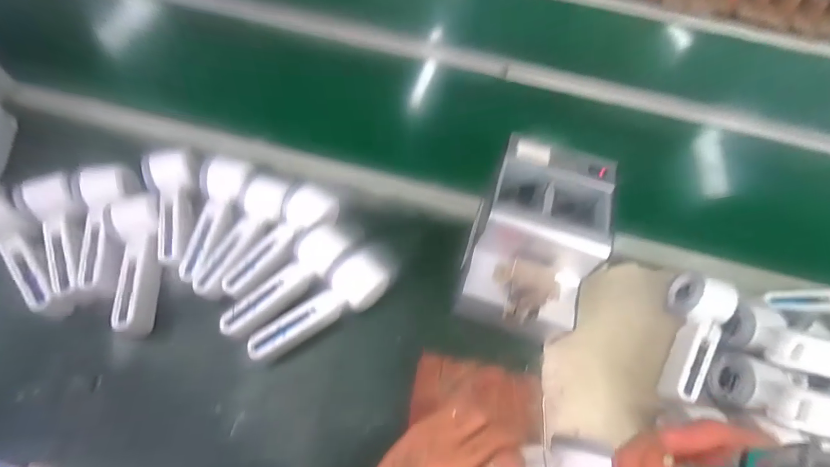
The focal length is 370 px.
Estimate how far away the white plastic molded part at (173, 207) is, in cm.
45.1
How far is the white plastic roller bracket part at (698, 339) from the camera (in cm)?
44.1
